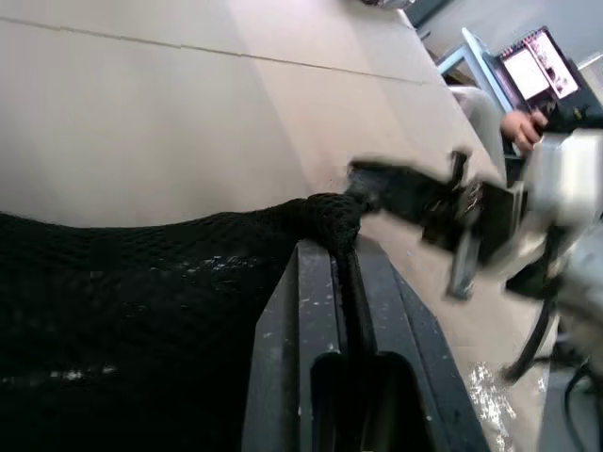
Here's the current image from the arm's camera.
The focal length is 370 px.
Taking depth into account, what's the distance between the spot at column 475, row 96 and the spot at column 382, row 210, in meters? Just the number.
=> 0.607
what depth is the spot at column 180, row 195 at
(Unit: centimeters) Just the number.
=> 16.8
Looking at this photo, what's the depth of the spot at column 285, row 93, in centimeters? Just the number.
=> 26.3
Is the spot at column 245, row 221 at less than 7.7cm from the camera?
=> No.
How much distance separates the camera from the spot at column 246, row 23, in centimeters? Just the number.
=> 26.6
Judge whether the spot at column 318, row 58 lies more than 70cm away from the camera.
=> No.
